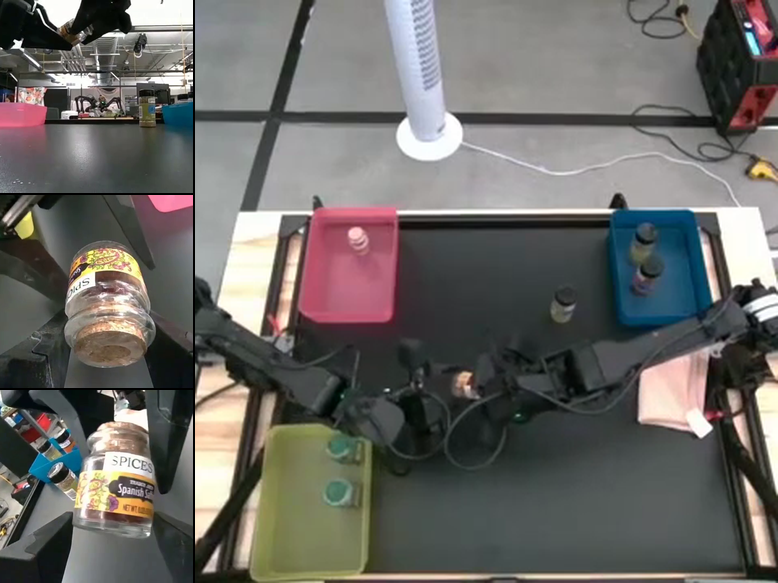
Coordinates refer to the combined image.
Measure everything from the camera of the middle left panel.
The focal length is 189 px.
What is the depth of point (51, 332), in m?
0.075
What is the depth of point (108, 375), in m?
0.249
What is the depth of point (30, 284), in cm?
12.5
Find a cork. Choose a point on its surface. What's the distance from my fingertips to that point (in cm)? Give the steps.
Where the fingertips would meet: at (108, 318), depth: about 10.9 cm
Cork: at (106, 343), depth: about 7.5 cm
Ahead = object depth - fingertip depth = 7.5 - 10.9 = -3.4 cm
Right of the fingertips: about -0.4 cm
Down from the fingertips: about 0.4 cm
Total distance = sqrt(ahead^2 + right^2 + down^2) = sqrt((-3.4)^2 + (-0.4)^2 + 0.4^2) = 3.4 cm
